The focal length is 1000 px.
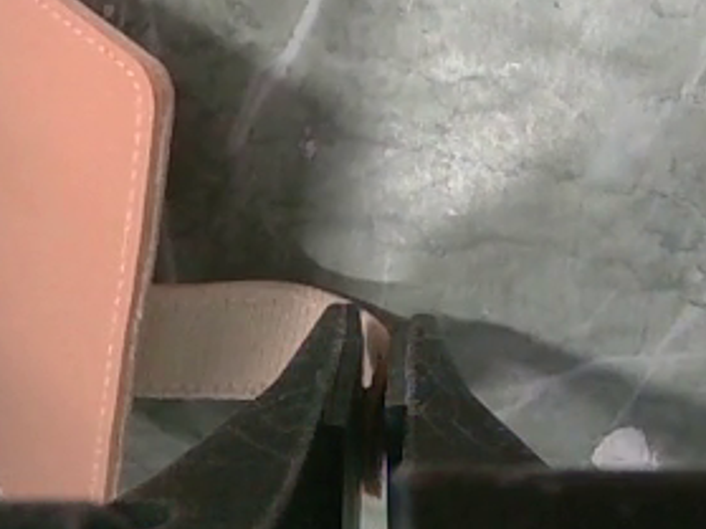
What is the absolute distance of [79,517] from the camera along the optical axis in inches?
1.37

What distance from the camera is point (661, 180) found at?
0.13m

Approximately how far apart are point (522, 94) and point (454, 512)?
111 mm

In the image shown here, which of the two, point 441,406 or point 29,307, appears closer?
point 441,406

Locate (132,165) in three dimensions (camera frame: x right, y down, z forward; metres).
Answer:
(-0.028, -0.013, 0.132)

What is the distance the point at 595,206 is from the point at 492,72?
24mm

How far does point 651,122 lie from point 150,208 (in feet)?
0.22

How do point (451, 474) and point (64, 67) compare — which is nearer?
point (451, 474)

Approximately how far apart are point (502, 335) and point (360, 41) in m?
0.05

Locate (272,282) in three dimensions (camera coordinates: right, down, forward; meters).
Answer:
(-0.014, 0.003, 0.176)

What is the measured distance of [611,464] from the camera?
153 millimetres

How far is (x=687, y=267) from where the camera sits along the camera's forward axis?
13.5 cm

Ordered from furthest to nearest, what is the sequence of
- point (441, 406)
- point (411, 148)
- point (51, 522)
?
1. point (411, 148)
2. point (441, 406)
3. point (51, 522)

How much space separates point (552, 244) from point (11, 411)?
3.90 inches

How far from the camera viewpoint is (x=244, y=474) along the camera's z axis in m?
0.09

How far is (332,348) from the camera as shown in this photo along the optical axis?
0.13 m

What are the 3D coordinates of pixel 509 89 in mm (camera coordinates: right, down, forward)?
(22, -25, 139)

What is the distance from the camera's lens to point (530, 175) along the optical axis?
0.467 feet

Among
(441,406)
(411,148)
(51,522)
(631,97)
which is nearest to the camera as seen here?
(51,522)

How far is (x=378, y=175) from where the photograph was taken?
0.16 metres

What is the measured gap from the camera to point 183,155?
17.6cm

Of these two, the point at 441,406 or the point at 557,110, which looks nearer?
the point at 441,406
